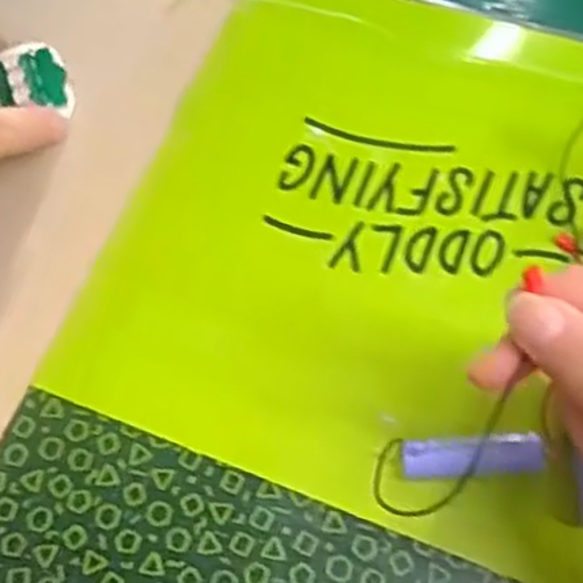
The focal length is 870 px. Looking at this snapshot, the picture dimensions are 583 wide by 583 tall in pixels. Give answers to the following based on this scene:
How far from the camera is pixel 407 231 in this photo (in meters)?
0.373

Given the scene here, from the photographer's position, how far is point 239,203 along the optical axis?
1.254 feet

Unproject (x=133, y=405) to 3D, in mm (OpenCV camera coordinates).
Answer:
(-62, 45, 348)

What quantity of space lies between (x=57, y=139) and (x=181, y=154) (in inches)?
2.30

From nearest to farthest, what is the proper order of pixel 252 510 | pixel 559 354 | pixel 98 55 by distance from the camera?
pixel 559 354
pixel 252 510
pixel 98 55

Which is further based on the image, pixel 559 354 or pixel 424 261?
pixel 424 261

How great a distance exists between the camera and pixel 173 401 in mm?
347

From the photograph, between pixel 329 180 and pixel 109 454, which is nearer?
pixel 109 454

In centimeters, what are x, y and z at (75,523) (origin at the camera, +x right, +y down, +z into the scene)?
(-8.0, 8.6, 33.1)

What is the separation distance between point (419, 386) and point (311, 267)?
0.224ft

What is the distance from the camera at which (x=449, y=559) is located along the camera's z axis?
0.318m

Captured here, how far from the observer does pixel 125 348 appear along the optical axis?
356 mm

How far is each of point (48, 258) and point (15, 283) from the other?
0.056 ft

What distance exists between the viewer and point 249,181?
1.268 ft

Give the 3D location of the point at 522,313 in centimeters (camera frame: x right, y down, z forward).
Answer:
(6.4, 0.6, 24.4)

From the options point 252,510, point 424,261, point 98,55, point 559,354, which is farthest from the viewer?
point 98,55

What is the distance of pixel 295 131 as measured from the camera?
395 millimetres

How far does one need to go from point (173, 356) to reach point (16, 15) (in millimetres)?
202

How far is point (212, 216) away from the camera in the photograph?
38.0cm

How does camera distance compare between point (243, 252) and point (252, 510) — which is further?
point (243, 252)

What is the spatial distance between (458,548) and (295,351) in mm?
96

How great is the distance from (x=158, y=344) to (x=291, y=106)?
0.415 ft

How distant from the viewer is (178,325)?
35.9 centimetres
